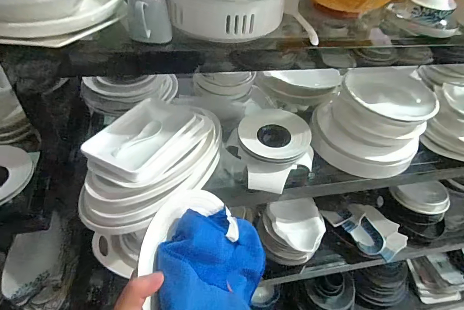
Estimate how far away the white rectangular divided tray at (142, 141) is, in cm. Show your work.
Edges: (99, 176), (193, 108)
Physical span ≈ 27.6 cm
Span in the image = √((193 − 99)² + (176 − 108)²) = 116 px
Focal length ≈ 310 px
Depth = focal length × physical span / span in the image = 310 × 27.6 / 116 = 73.8 cm
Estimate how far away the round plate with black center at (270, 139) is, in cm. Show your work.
Edges: (237, 136), (311, 136)
Physical span ≈ 20.3 cm
Span in the image = 311 − 237 = 74 px
Depth = focal length × physical span / span in the image = 310 × 20.3 / 74 = 85.0 cm
